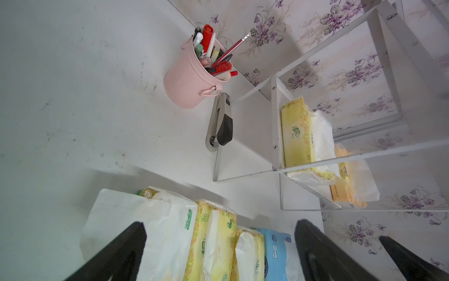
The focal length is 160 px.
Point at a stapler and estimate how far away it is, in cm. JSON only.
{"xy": [219, 137], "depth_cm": 34.3}
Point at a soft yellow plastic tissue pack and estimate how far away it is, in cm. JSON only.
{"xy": [222, 266], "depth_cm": 25.6}
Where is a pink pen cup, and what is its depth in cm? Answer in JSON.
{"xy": [189, 83], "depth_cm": 29.2}
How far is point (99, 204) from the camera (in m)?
0.186
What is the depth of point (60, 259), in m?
0.180
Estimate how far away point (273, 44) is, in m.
0.518
